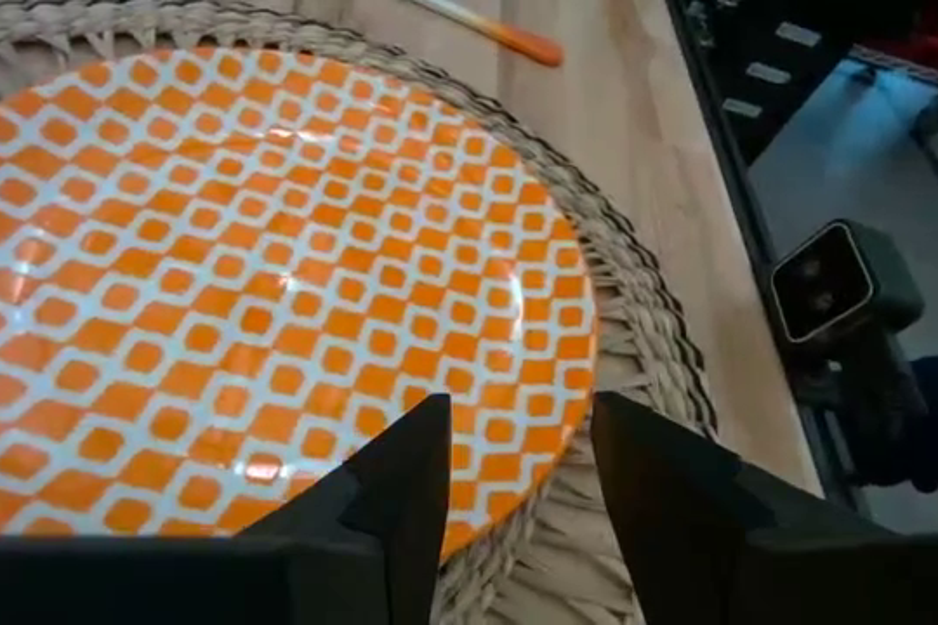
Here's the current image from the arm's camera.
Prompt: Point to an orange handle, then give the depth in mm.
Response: x=511, y=35, 356 mm

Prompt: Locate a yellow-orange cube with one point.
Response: Yellow-orange cube not visible

